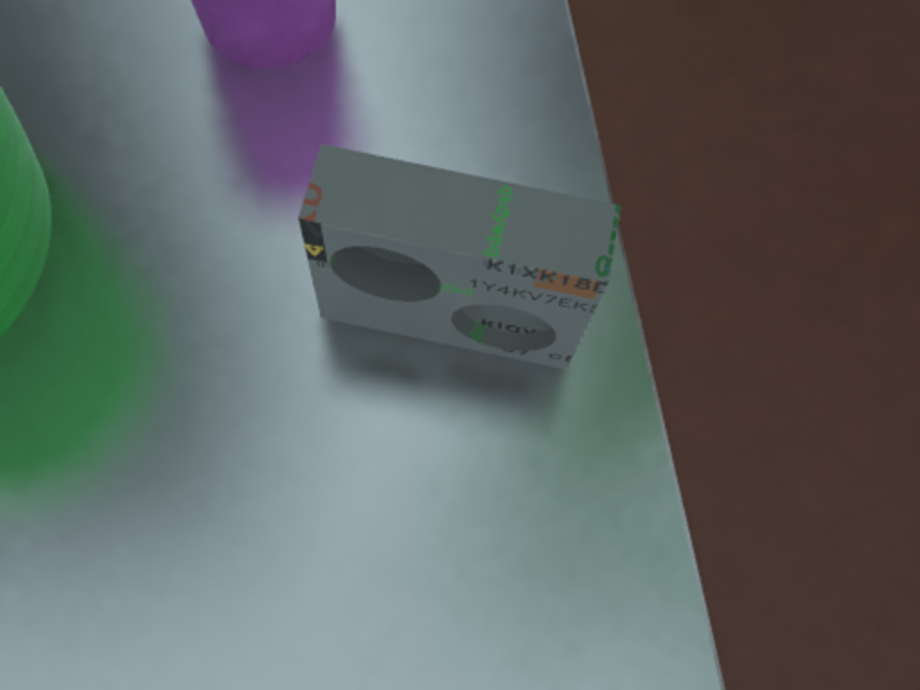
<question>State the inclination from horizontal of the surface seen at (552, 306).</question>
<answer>90 deg</answer>
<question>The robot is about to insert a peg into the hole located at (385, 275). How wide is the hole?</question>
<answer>36mm</answer>
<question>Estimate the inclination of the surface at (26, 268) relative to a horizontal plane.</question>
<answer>84 deg</answer>
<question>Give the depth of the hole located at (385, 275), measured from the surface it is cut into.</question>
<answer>14mm</answer>
